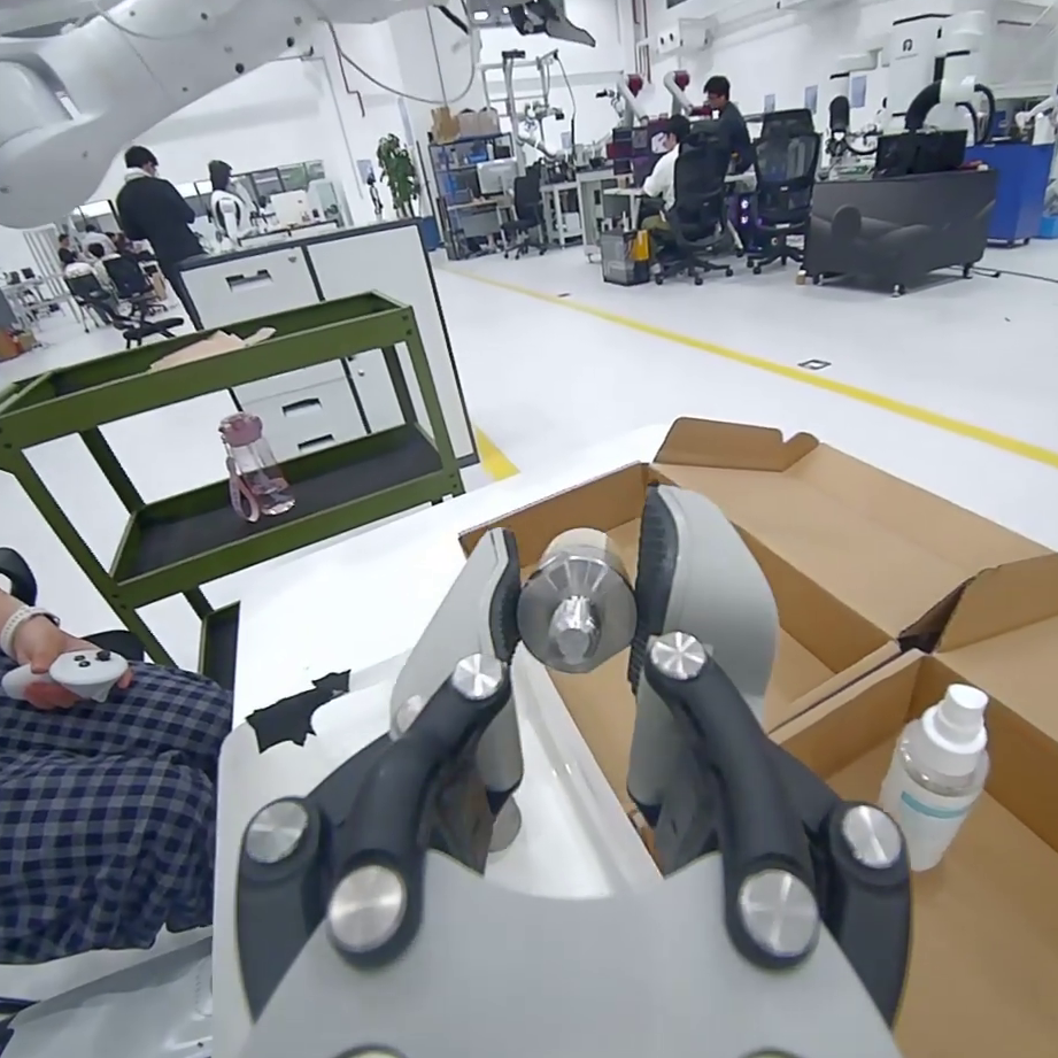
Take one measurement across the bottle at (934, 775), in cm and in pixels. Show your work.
Actual size ~ 4.2 cm
Opposite edges: (892, 760), (981, 793)
Size in pixels = sqrt((981 - 892)**2 + (793 - 760)**2) = 95 px
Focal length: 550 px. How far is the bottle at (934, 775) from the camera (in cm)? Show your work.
Distance = focal length * actual size / size in pixels = 550 * 4.2 / 95 = 24.3 cm
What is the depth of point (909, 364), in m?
2.459
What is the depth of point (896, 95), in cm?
323.4
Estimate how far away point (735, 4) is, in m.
5.730
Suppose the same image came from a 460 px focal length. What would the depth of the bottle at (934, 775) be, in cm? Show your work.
Distance = focal length * actual size / size in pixels = 460 * 4.2 / 95 = 20.3 cm
